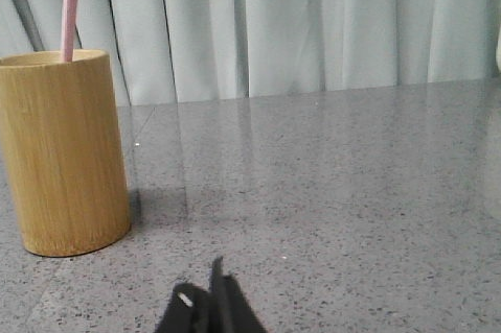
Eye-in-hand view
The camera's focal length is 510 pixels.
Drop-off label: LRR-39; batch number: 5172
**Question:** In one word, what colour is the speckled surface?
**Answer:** Grey

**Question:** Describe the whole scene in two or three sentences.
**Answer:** A round, light brown wooden cup with a thin pink stick standing in it sits at the left of a speckled grey surface. A pale, pleated curtain hangs behind, and the dark tips of a gripper show at the bottom edge. Most of the surface is empty.

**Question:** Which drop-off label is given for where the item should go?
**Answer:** The drop-off label is LRR-39.

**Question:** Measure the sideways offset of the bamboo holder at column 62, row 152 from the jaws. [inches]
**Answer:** left by 3.6

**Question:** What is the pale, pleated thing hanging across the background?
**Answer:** A curtain

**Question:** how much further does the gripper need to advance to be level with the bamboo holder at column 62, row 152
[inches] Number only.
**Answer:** 8.4

